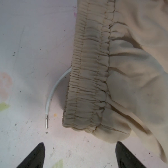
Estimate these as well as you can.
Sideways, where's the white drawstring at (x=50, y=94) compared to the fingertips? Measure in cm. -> Left 4 cm
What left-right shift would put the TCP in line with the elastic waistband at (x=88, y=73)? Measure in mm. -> Right 14 mm
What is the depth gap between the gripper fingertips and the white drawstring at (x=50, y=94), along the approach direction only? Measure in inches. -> Roughly 2 in
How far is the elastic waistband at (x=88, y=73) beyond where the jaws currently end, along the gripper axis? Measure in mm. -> Roughly 69 mm
